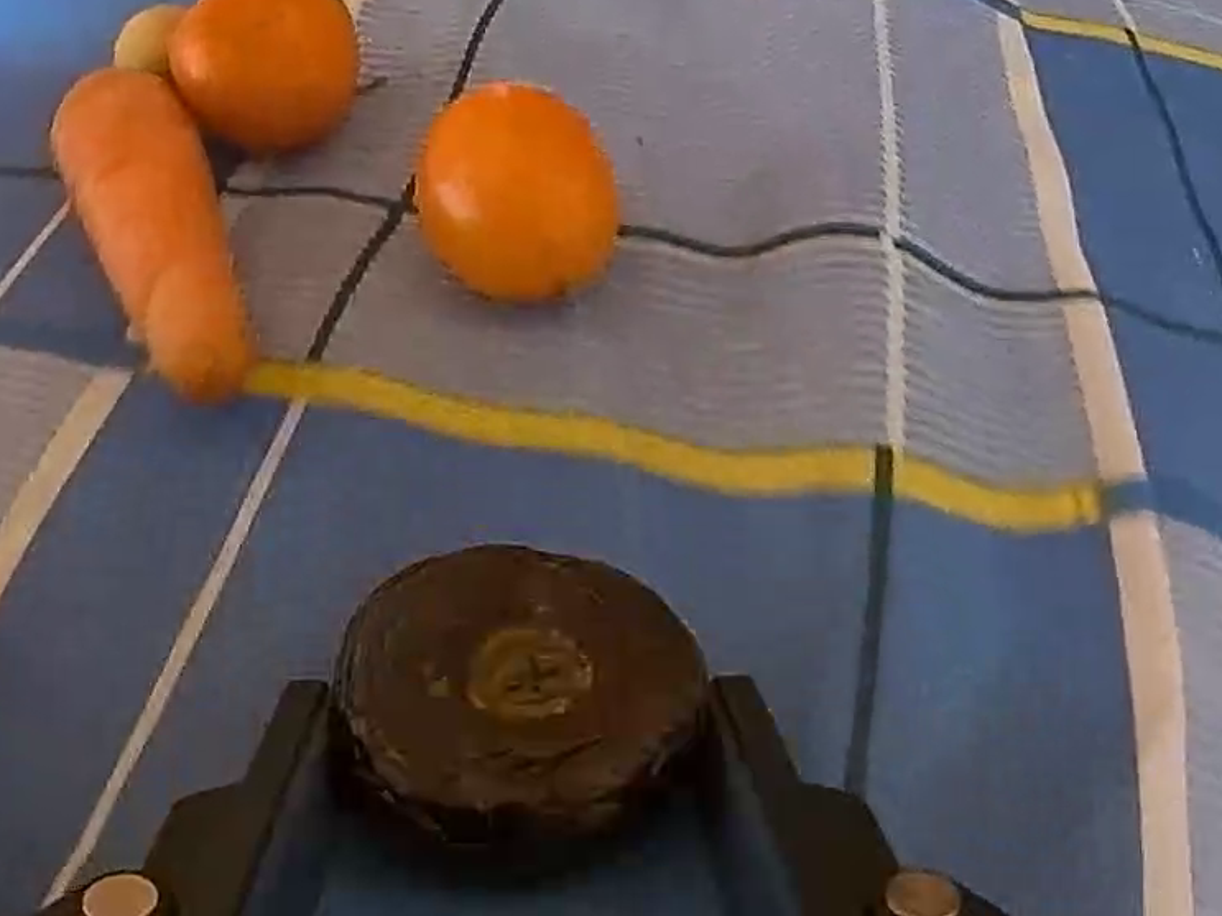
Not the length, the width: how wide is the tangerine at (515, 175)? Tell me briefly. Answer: It measures about 32 millimetres.
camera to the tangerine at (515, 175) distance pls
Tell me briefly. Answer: Its depth is about 157 millimetres.
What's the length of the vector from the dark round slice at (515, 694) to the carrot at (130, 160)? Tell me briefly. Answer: It's about 128 millimetres.
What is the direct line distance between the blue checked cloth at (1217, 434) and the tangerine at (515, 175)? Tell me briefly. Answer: The distance is about 128 millimetres.
